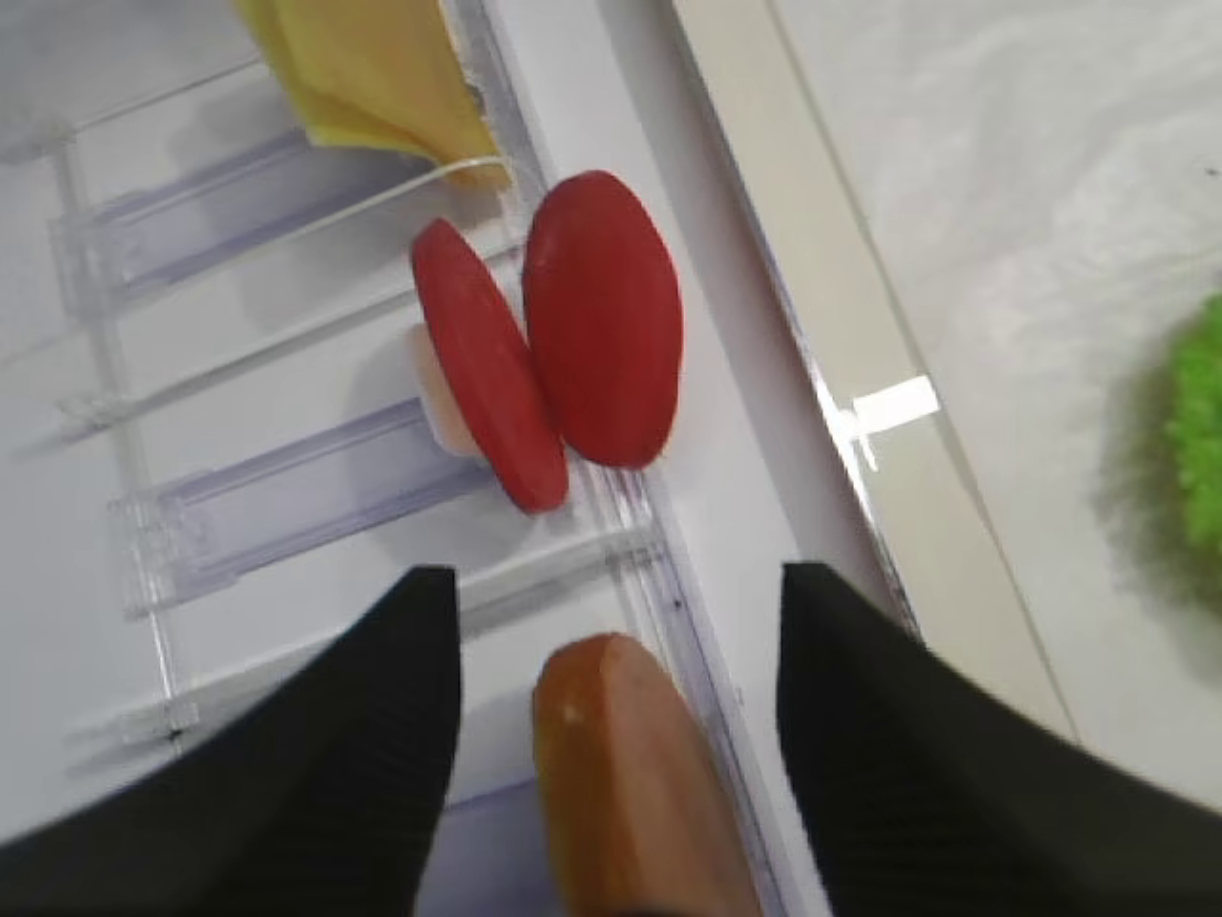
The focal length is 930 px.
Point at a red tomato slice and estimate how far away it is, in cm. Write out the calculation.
Position in the image: (472, 329)
Opposite edges: (431, 224), (544, 508)
Size in pixels = sqrt((544 - 431)^2 + (508 - 224)^2) = 306 px
True size ≈ 8.1 cm
Depth = focal length * true size / size in pixels = 930 * 8.1 / 306 = 24.6 cm
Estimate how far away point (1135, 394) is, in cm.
26.4
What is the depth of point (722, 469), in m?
0.288
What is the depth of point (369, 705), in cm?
8.4
